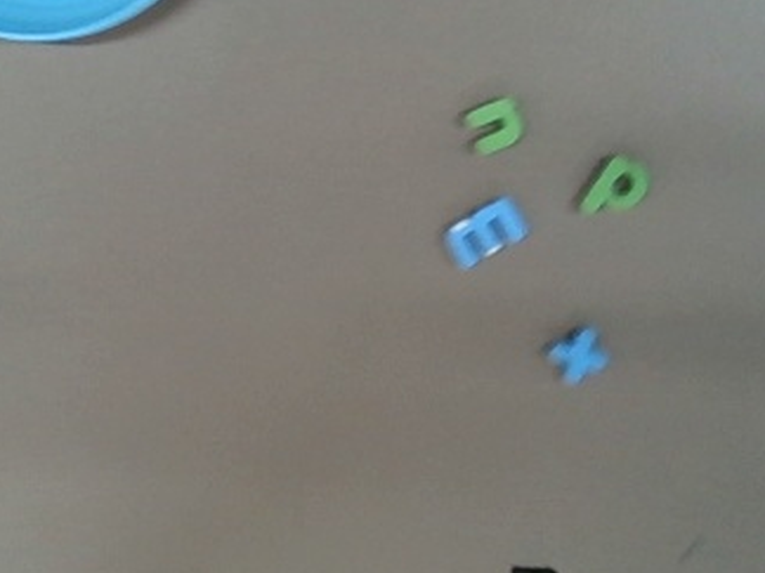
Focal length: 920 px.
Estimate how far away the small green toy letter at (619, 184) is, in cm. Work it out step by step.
Real size ≈ 2.8 cm
Edges: (605, 209), (634, 160)
Size in pixels = √((634 - 605)² + (209 - 160)²) = 57 px
Depth = focal length · real size / size in pixels = 920 · 2.8 / 57 = 45.2 cm
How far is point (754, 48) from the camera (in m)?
0.45
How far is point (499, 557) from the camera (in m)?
0.53
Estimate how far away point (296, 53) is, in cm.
45.9
